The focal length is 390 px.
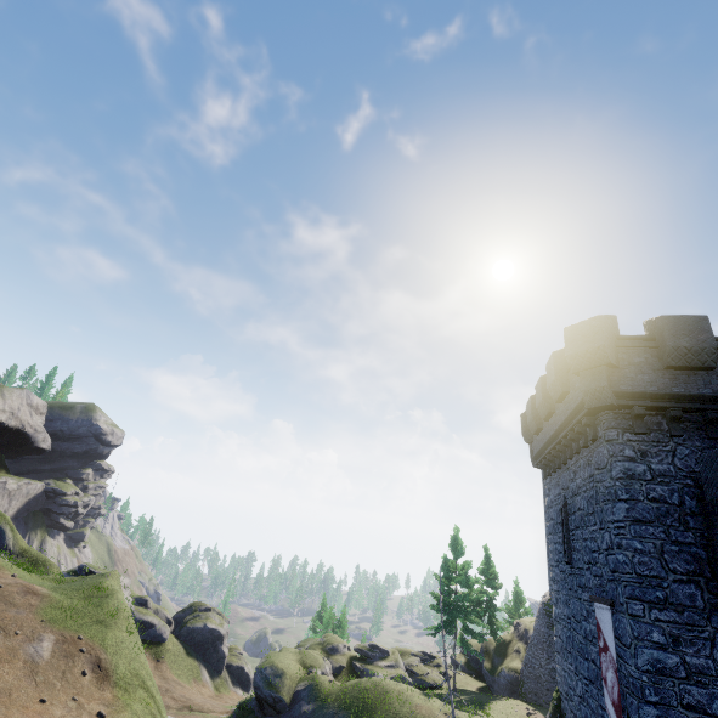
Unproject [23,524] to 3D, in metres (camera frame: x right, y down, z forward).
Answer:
(-52.36, 25.86, 60.02)

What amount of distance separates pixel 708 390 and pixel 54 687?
83.1 ft

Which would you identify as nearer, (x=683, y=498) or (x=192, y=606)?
(x=683, y=498)

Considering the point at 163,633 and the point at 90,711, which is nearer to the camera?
the point at 90,711

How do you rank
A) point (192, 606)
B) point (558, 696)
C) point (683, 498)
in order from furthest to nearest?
1. point (192, 606)
2. point (558, 696)
3. point (683, 498)

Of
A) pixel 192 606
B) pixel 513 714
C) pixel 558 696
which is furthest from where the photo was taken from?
pixel 192 606

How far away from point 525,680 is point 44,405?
249 feet

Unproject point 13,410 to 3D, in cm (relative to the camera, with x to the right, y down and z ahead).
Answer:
(-5086, 757, 5684)

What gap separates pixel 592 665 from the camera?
1339cm

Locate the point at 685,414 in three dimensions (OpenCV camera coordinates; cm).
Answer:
(1057, 182, 1264)

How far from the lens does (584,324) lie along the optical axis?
14.0m

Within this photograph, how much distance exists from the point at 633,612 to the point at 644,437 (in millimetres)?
5104

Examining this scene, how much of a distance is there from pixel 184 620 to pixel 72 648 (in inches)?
1034

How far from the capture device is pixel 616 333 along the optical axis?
548 inches

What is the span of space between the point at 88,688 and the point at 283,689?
13645 mm

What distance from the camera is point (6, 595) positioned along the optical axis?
1810 cm

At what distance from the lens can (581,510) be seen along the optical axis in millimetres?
15100

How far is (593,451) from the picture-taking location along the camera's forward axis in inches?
553

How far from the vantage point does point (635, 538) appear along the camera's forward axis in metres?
11.4

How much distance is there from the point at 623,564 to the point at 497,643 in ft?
118

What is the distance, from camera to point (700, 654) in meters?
10.1

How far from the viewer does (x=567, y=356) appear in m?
14.2
